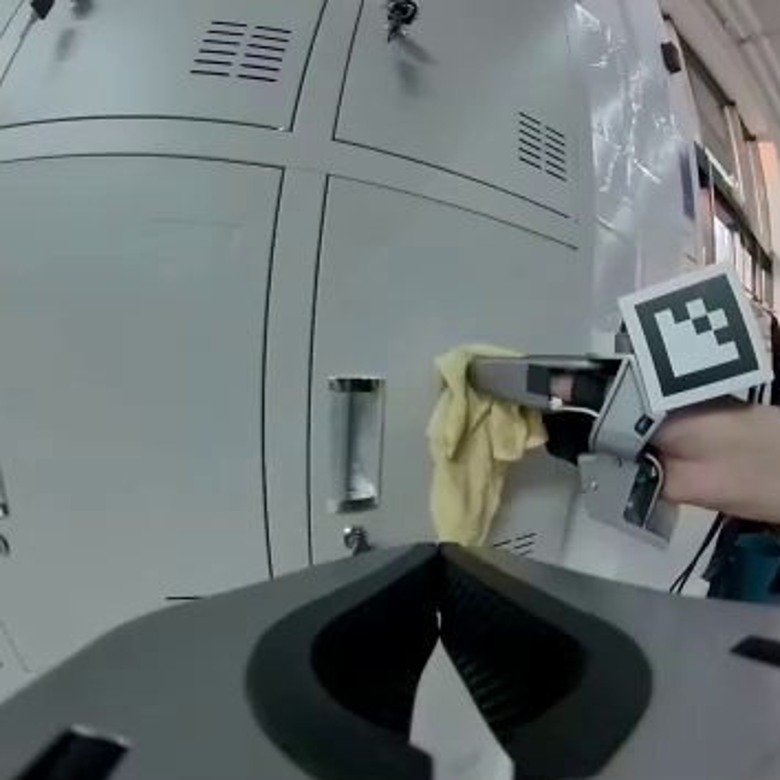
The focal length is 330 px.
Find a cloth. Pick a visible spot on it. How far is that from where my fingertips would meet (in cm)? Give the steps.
Where the fingertips would meet: at (452, 537), depth ≈ 11.0 cm
Cloth: at (468, 439), depth ≈ 26.3 cm
Ahead = object depth − fingertip depth = 26.3 − 11.0 = 15.3 cm
Right of the fingertips ≈ 2.3 cm
Down from the fingertips ≈ -0.9 cm
Straight-line distance = √(ahead² + right² + down²) = √(15.3² + 2.3² + (-0.9)²) = 15.5 cm
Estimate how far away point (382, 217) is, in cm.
23.6
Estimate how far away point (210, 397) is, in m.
0.197
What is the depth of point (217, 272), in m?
0.190
